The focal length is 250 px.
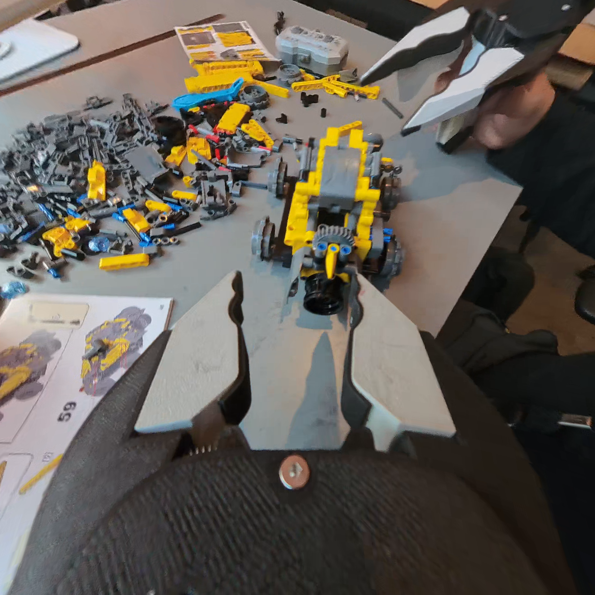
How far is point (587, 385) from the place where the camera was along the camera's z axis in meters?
0.208

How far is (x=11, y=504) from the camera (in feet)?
0.460

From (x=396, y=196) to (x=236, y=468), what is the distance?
246 mm

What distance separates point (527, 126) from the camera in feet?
0.848

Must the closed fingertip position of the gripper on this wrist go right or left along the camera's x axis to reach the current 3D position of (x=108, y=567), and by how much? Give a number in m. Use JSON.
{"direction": "left", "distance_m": 0.029}

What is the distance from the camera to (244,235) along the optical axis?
0.246 meters

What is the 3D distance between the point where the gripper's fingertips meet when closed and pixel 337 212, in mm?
52

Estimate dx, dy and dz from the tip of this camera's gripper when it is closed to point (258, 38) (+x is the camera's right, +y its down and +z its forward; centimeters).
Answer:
(-6.7, -43.3, 27.9)

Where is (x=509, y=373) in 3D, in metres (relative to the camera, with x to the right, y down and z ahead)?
(0.224, 0.081, 0.264)

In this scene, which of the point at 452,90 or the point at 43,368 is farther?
the point at 452,90

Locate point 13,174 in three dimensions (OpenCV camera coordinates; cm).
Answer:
(-28.1, -12.2, 24.7)

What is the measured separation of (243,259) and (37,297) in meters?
0.168

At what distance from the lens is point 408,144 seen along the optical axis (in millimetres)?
324

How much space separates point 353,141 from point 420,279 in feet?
0.447

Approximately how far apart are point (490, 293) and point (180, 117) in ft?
2.191

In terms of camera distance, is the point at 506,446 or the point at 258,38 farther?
the point at 258,38

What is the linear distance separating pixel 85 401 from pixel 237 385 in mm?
169

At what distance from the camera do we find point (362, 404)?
6.9 centimetres

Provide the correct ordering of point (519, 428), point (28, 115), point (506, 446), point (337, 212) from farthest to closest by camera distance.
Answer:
1. point (28, 115)
2. point (519, 428)
3. point (337, 212)
4. point (506, 446)

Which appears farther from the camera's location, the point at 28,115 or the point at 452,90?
the point at 28,115

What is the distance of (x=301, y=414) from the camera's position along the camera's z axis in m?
0.179

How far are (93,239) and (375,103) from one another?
401 mm

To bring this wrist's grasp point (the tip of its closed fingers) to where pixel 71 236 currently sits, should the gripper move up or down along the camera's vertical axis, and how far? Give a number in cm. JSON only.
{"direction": "up", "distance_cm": 4.1}

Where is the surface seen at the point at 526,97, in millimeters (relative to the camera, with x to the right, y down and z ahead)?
(215, -188, 235)

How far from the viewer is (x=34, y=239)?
8.83 inches

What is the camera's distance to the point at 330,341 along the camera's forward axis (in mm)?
204

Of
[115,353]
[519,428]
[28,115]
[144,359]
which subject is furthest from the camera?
[28,115]
